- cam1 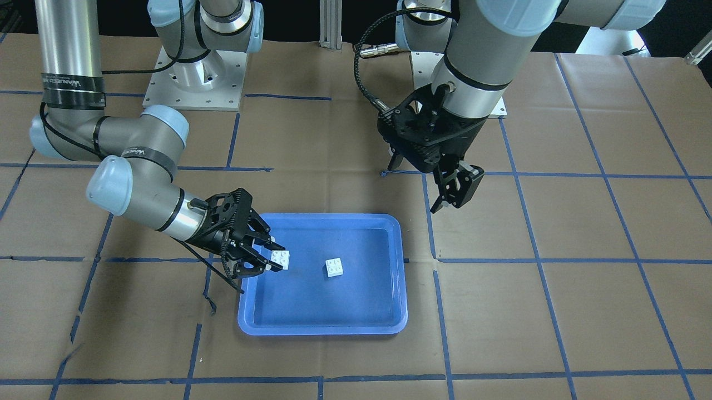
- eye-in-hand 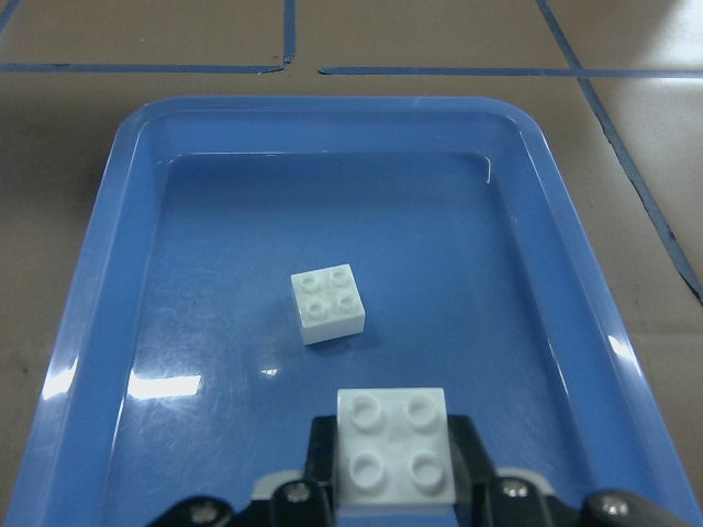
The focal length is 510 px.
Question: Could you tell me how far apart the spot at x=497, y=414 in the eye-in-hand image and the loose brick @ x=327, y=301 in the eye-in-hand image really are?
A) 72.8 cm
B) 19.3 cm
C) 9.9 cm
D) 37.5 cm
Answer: C

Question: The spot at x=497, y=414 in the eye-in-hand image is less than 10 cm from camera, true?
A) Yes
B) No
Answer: B

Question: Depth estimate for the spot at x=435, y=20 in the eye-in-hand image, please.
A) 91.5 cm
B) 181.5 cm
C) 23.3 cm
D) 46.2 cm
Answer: D

